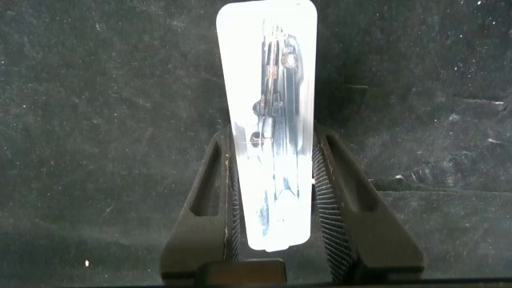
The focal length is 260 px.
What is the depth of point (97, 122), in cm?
11.2
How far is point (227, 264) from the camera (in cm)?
6.2
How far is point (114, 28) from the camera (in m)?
0.095
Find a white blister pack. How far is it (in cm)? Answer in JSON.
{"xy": [266, 28], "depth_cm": 9.3}
